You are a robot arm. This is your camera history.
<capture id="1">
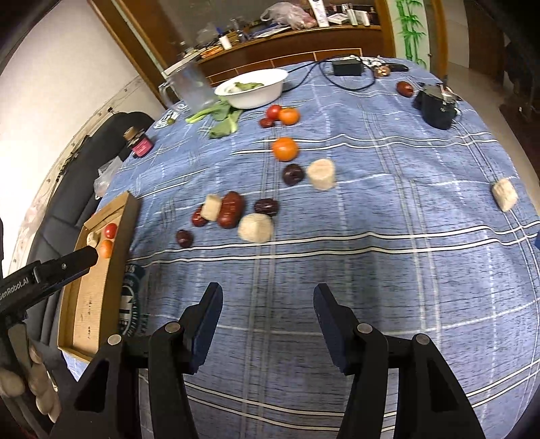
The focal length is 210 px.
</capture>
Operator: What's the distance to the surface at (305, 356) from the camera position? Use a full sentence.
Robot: The estimated depth of the surface at (305, 356) from the camera is 14.5 centimetres.
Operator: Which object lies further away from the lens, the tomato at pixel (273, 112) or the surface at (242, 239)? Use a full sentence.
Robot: Seen from the camera, of the tomato at pixel (273, 112) and the surface at (242, 239) the further one is the tomato at pixel (273, 112).
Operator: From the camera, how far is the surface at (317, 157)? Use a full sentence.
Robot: Looking through the camera, the surface at (317, 157) is about 24.3 centimetres away.
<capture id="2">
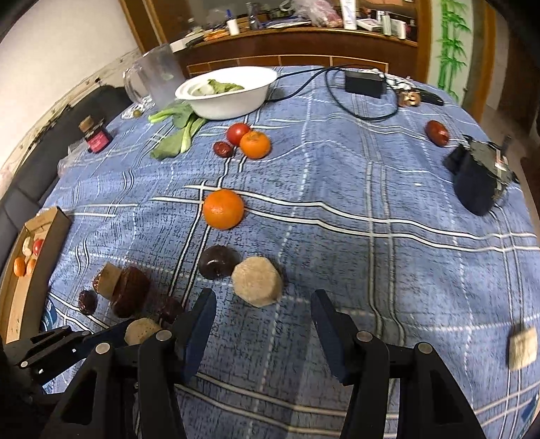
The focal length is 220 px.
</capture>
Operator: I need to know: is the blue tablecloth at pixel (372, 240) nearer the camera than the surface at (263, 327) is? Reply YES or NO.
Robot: NO.
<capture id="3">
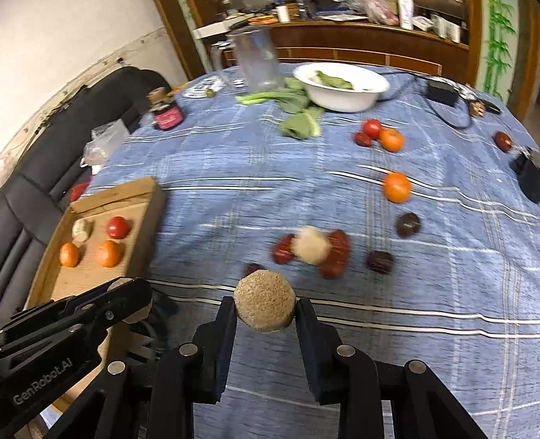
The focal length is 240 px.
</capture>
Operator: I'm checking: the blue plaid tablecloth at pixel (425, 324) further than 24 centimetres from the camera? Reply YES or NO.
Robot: NO.
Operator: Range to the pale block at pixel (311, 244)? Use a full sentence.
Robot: The scene depth at the pale block at pixel (311, 244) is 19.3 centimetres.
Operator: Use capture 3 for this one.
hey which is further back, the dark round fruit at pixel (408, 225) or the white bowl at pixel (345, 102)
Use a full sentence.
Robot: Of the dark round fruit at pixel (408, 225) and the white bowl at pixel (345, 102), the more remote from the camera is the white bowl.
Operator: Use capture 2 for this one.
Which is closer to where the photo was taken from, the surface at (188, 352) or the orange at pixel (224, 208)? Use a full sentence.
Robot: The surface at (188, 352) and the orange at pixel (224, 208) differ in depth, and the closer of them is the surface at (188, 352).
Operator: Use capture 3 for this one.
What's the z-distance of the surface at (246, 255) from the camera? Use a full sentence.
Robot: The camera is separated from the surface at (246, 255) by 23.0 centimetres.
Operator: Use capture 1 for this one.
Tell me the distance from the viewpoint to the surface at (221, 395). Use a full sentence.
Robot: The surface at (221, 395) appears at a camera distance of 14.6 centimetres.
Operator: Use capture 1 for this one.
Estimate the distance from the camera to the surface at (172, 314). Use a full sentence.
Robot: The surface at (172, 314) appears at a camera distance of 20.5 centimetres.
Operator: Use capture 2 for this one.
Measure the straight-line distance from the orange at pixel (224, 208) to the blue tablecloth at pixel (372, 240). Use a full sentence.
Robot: The estimated distance from the blue tablecloth at pixel (372, 240) to the orange at pixel (224, 208) is 11.7 centimetres.
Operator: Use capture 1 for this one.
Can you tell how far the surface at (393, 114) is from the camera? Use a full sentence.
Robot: The range from the camera to the surface at (393, 114) is 24.1 centimetres.
